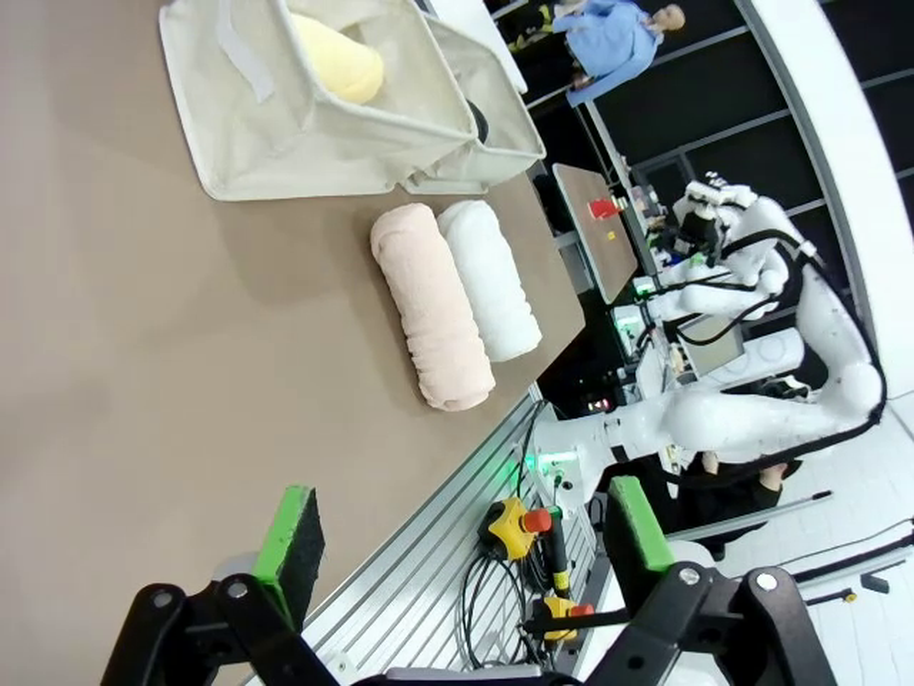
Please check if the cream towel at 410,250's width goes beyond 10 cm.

No

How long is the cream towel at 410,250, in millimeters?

Roughly 215 mm.

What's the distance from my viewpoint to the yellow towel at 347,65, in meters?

0.474 m from the camera.

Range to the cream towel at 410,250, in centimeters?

Close to 50.6 cm.

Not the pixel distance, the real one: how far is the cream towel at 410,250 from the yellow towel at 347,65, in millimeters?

211 mm

